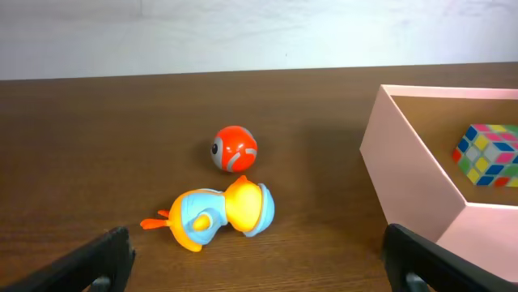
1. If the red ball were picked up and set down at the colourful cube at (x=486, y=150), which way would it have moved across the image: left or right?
right
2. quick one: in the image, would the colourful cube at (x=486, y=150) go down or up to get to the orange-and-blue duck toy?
down
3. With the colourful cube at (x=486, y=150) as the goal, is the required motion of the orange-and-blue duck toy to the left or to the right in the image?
right
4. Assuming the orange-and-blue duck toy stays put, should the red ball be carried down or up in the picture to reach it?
down
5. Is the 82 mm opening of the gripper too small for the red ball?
no
